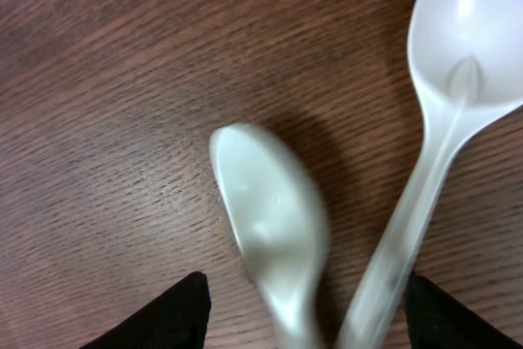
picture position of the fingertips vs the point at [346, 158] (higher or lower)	lower
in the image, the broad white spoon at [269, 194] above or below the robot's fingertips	above
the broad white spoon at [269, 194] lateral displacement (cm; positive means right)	-1
